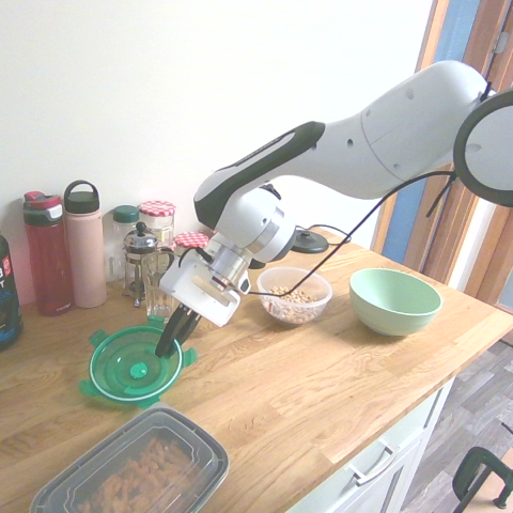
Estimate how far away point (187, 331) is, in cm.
76.5
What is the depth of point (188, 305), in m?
0.74
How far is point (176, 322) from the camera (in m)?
0.75
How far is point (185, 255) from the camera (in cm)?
69.8
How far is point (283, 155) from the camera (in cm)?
54.4
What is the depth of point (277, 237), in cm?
66.5
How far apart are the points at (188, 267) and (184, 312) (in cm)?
9.5
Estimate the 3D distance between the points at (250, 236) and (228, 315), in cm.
22.3
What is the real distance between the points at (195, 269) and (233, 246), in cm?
8.5
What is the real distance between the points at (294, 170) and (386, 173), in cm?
11.5
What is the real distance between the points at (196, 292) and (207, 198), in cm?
17.7
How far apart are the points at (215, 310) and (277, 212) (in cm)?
23.2
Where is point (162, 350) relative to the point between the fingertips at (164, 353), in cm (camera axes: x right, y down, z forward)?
-0.1, -0.8, -1.1
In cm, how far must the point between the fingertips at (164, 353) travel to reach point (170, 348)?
1.8
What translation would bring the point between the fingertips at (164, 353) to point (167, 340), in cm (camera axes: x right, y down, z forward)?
0.7, -2.5, -1.0
